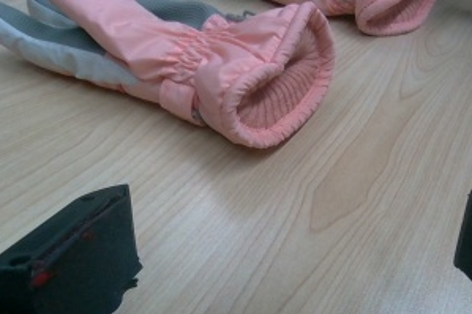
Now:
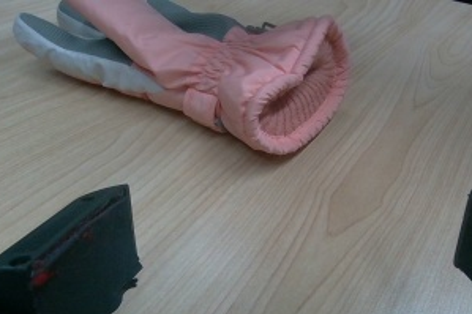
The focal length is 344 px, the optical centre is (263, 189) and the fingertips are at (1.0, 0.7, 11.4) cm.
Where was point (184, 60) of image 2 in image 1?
[159, 49]
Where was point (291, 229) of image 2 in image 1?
[272, 226]
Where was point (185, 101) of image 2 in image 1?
[161, 93]
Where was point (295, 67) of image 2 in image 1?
[276, 56]
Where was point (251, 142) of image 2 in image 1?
[231, 136]
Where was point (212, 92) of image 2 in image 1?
[189, 83]
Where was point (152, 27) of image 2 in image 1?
[126, 14]
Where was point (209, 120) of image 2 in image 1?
[186, 113]
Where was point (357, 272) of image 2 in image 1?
[341, 270]
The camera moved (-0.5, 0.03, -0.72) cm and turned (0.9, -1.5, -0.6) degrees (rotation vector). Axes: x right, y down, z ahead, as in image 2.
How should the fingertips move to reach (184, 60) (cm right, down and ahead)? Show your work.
In image 1: (159, 49)
Lens distortion: small
With the camera's turn undone = (159, 49) rotated by (-0.9, 1.5, 0.6) degrees = (171, 55)
Disparity in x = 171 - 184 = -13 px
Pixels from centre = 171 - 263 = -92 px
Depth = (focal length * move right - pixels from centre * move ahead) / disparity = (344 * (-0.5) - (-92) * (-0.72)) / (-13) = (-172 - 66.24) / (-13) = -238.24 / (-13) = 18.3 cm
Right of the camera = (x - centre x) * depth / focal length = (184 - 263) * 18.3 / 344 = -4.2 cm
Down from the camera = (y - centre y) * depth / focal length = (60 - 189) * 18.3 / 344 = -6.9 cm
From the fingertips = (right, down, depth) - fingertips = (-4.2, -6.9, 18.3) - (1.0, 0.7, 11.4) = (-5.2, -7.6, 6.9) cm
Between the fingers? no
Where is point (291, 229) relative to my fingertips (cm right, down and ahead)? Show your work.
In image 1: (272, 226)
Lens distortion: small
With the camera's turn undone = (272, 226) rotated by (-0.9, 1.5, 0.6) degrees = (281, 232)
Disparity in x = 281 - 291 = -10 px
Pixels from centre = 281 - 263 = 18 px
Depth = (focal length * move right - pixels from centre * move ahead) / disparity = (344 * (-0.5) - 18 * (-0.72)) / (-10) = (-172 - (-12.96)) / (-10) = -159.04 / (-10) = 15.9 cm
Right of the camera = (x - centre x) * depth / focal length = (291 - 263) * 15.9 / 344 = 1.3 cm
Down from the camera = (y - centre y) * depth / focal length = (229 - 189) * 15.9 / 344 = 1.8 cm
From the fingertips = (right, down, depth) - fingertips = (1.3, 1.8, 15.9) - (1.0, 0.7, 11.4) = (0.3, 1.1, 4.5) cm
Between the fingers? no
